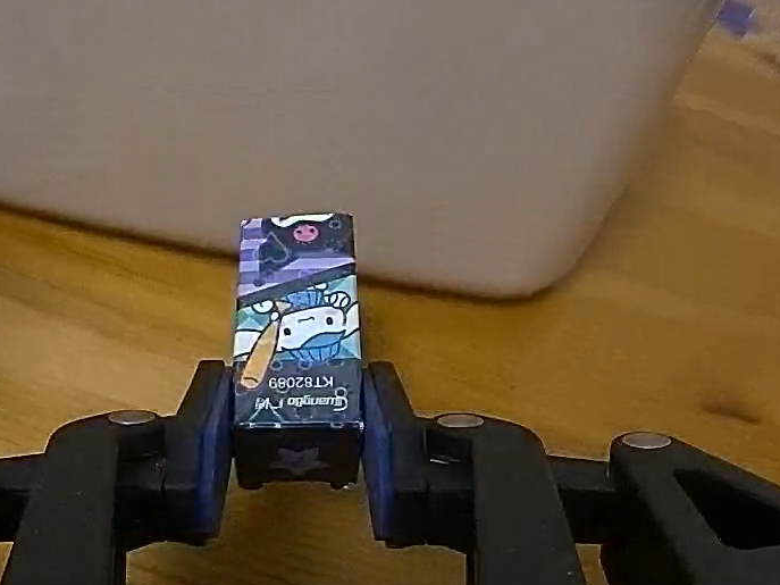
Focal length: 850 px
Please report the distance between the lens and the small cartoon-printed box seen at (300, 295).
0.145 m
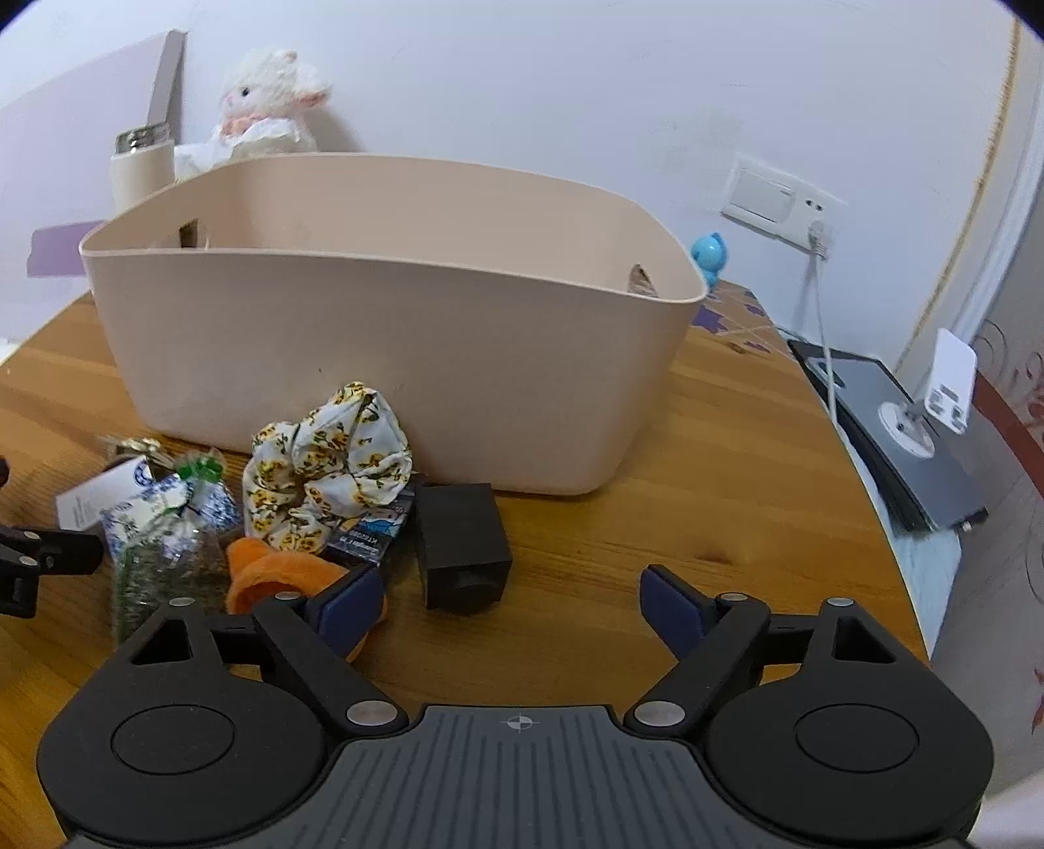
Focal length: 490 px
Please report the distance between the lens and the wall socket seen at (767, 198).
0.503 m
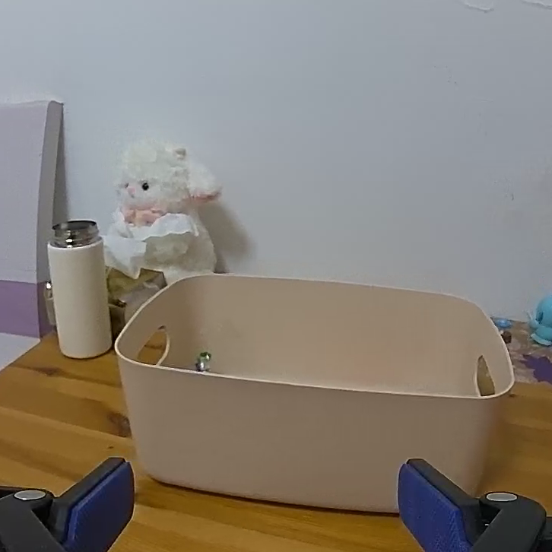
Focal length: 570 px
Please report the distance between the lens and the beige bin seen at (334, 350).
0.574 m
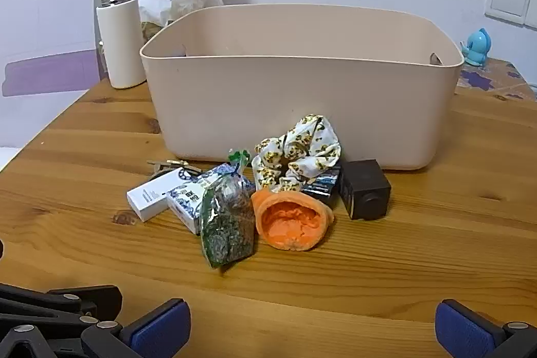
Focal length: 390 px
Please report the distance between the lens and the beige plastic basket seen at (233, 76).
0.294 m
